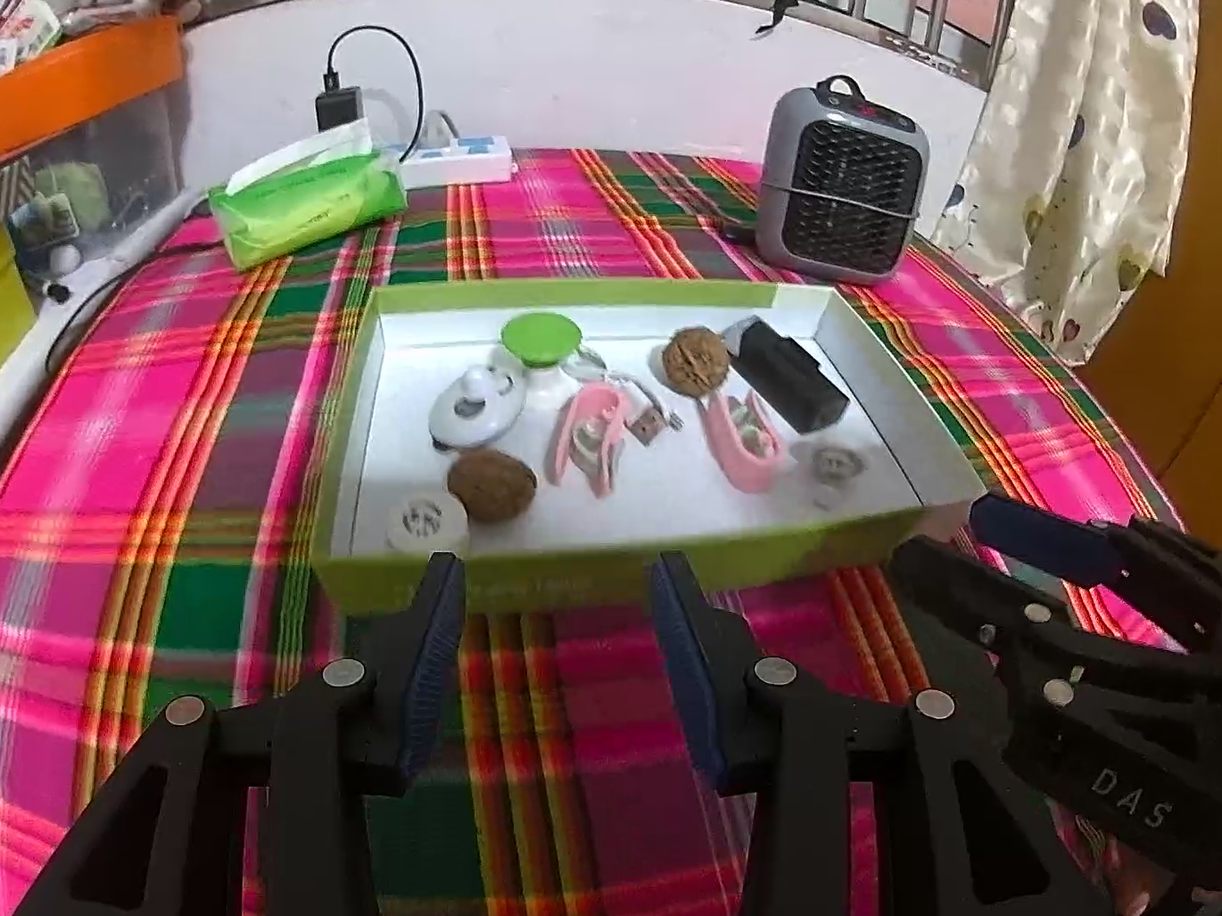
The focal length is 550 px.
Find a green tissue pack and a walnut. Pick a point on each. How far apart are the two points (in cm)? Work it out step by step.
Green tissue pack: at (301, 205), depth ≈ 33.2 cm
Walnut: at (494, 487), depth ≈ 17.9 cm
Offset across the image ≈ 23.6 cm
Depth offset = 33.2 − 17.9 = 15.3 cm
Total distance = √(offset across the image² + depth offset²) = √(23.6² + 15.3²) = 28.1 cm
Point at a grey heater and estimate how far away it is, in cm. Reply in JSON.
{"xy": [841, 185], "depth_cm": 29.8}
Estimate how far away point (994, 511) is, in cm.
13.6
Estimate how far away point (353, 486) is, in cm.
18.9
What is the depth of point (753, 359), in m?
0.248
